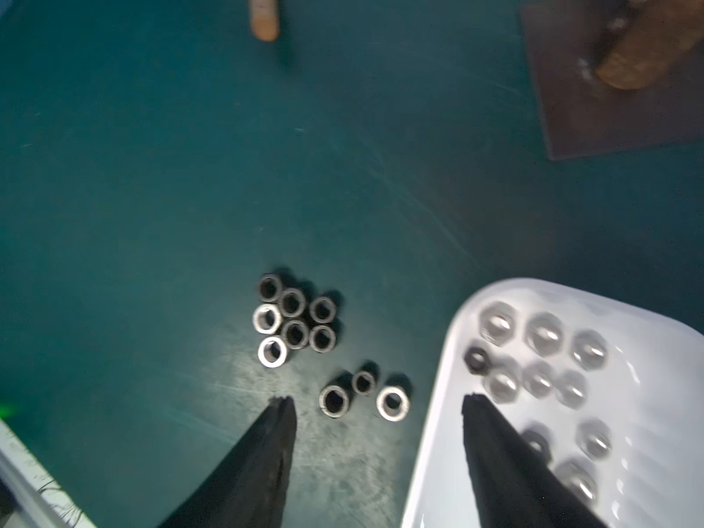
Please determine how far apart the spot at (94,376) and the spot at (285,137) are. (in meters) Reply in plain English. Straight-line distance, the spot at (94,376) to the spot at (285,137): 0.273 m.
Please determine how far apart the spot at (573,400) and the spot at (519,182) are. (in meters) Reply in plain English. Straight-line distance, the spot at (573,400) to the spot at (519,182): 0.167 m.
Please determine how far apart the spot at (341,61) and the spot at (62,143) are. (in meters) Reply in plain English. Straight-line distance, the spot at (341,61) to the spot at (62,143): 0.304 m.
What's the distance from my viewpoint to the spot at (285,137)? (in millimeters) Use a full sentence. In camera coordinates, the spot at (285,137) has a depth of 287 mm.
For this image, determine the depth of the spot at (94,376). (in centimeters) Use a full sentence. Seen from the camera, the spot at (94,376) lies at a depth of 29.1 cm.
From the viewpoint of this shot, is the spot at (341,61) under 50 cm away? Yes.
